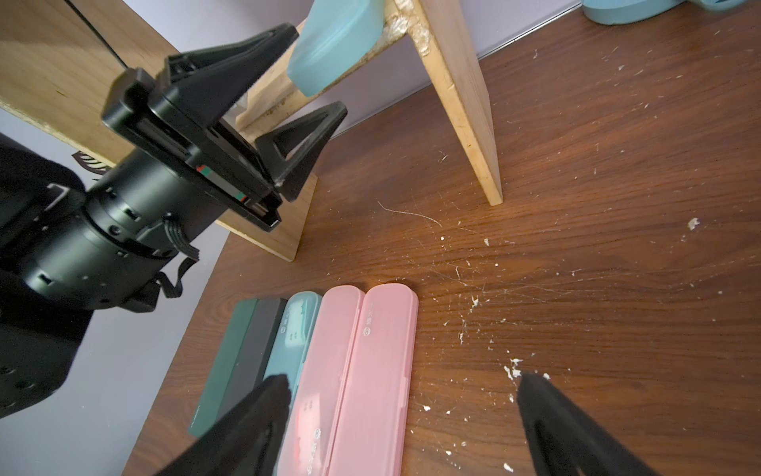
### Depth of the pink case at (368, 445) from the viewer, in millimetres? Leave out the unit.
262

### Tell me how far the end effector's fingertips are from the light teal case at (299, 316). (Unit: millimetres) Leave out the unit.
348

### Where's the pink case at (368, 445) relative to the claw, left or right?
left

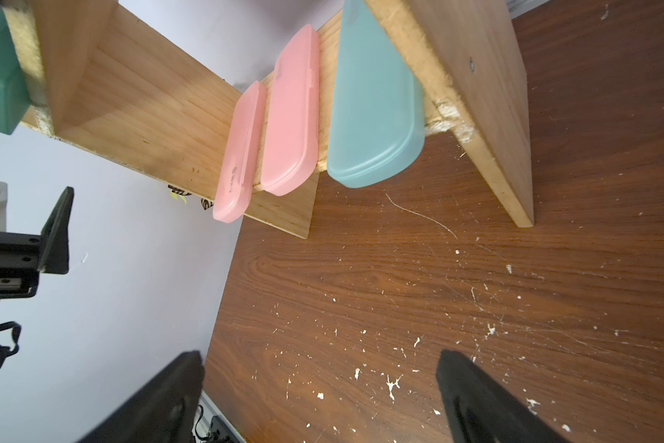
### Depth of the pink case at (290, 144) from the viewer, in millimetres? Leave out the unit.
261

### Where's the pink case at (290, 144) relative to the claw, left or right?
left

